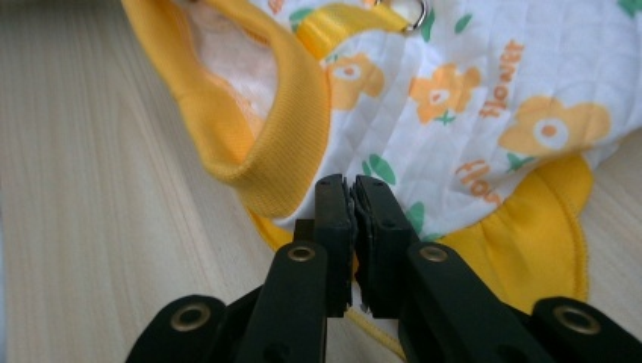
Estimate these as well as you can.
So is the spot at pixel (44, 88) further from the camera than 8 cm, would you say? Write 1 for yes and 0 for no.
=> 1
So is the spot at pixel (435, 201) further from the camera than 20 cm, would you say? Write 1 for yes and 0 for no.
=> 0
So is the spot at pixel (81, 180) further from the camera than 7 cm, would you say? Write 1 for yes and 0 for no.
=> 1
